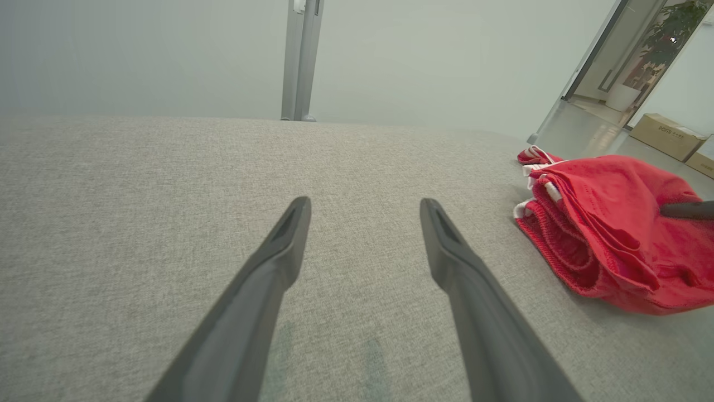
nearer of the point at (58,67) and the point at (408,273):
The point at (408,273).
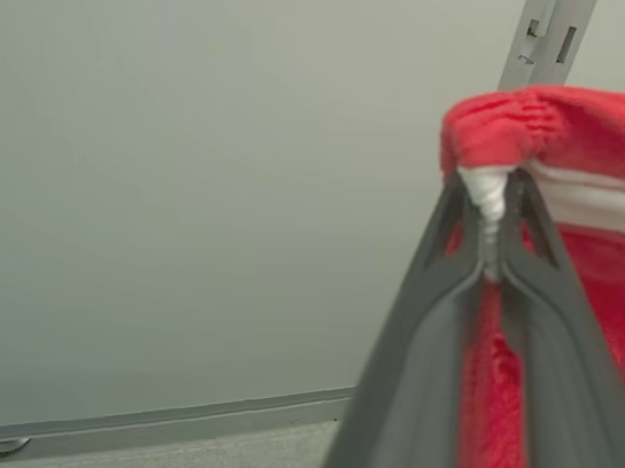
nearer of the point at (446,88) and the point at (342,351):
The point at (446,88).
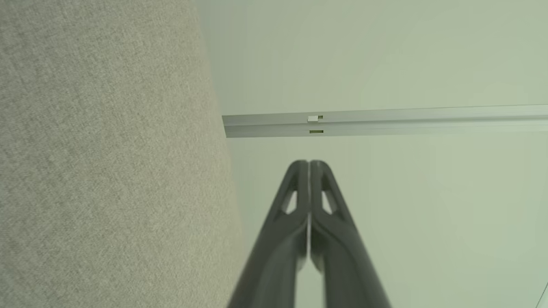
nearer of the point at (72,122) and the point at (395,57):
The point at (72,122).
